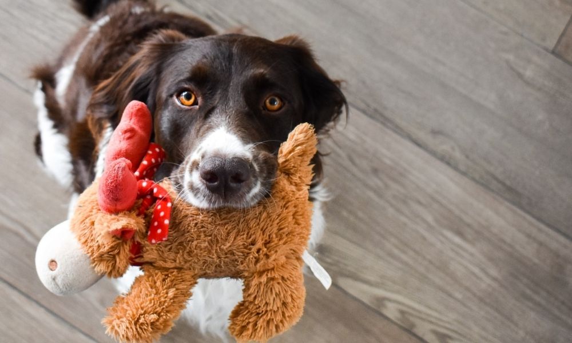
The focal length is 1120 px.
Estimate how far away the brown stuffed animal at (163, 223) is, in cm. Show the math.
Opposite edges: (37, 277), (329, 277)
True size ≈ 21.6 cm
Size in the image = 329 - 37 = 292 px
Distance from the camera = focal length × true size / size in the image = 1120 × 21.6 / 292 = 82.8 cm
